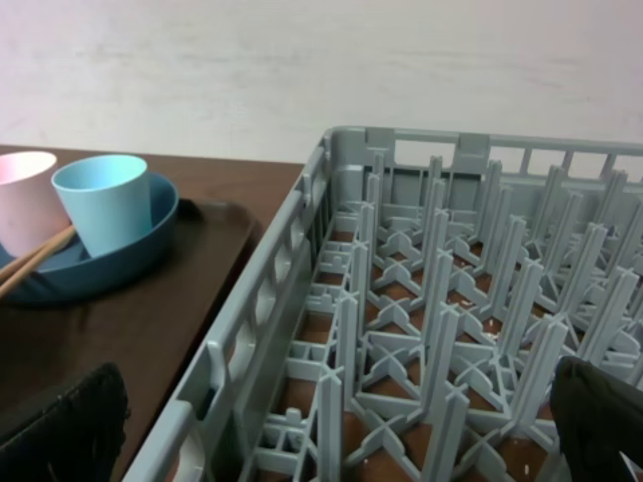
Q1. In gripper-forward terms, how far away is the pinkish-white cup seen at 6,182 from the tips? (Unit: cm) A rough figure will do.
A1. 27 cm

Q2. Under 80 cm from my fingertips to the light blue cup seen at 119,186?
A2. yes

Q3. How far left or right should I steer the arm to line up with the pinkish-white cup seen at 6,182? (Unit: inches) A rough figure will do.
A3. left 11 in

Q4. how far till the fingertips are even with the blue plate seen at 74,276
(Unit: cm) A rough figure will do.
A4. 22 cm

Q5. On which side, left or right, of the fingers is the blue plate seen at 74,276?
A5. left

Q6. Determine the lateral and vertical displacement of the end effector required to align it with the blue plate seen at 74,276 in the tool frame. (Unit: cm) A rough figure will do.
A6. left 20 cm and down 9 cm

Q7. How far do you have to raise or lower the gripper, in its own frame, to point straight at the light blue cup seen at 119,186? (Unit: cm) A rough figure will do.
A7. down 4 cm

